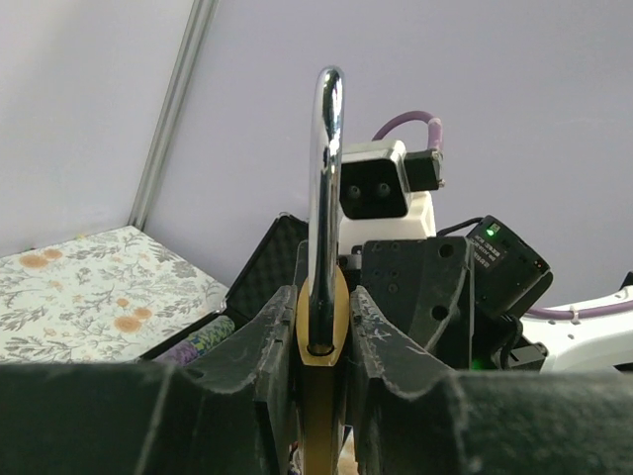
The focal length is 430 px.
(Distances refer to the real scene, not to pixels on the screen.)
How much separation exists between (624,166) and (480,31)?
30.8 centimetres

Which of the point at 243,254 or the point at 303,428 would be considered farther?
the point at 243,254

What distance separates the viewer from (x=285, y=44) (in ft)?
2.581

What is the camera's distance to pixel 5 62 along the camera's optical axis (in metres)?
0.568

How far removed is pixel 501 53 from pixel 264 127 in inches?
17.20

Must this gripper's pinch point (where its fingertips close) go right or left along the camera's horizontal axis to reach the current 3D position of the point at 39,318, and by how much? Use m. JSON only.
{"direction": "left", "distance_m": 0.404}

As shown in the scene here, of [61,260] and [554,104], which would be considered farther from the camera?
[61,260]

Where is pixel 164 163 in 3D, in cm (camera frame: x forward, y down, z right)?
(93.2, -16.0, -33.0)

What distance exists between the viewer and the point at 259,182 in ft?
2.830

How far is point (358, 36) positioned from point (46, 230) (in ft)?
2.136

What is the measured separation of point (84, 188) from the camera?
797 millimetres

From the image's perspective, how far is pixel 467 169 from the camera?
2.361 feet

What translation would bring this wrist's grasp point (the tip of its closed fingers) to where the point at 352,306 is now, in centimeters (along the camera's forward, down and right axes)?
(-2.6, 0.0, 0.9)

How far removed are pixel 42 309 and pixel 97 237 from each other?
0.811ft

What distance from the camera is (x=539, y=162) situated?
0.678 metres

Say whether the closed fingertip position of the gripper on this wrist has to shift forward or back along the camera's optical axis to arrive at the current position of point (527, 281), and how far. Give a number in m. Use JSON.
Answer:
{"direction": "forward", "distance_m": 0.132}

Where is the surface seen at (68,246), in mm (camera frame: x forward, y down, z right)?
(794, 18, -459)

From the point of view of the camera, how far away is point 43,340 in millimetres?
587

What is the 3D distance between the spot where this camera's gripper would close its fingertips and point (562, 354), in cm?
28.2

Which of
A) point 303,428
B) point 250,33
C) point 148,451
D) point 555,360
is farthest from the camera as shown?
point 250,33

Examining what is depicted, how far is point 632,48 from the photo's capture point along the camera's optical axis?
0.606 metres

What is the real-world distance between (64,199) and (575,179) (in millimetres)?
871

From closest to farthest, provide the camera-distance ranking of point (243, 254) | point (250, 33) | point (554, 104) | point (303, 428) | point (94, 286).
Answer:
1. point (303, 428)
2. point (554, 104)
3. point (94, 286)
4. point (250, 33)
5. point (243, 254)

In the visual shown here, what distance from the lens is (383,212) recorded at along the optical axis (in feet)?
0.824

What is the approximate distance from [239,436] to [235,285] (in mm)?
725

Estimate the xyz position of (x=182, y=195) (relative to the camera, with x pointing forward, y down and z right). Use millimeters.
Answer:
(935, -91, -292)
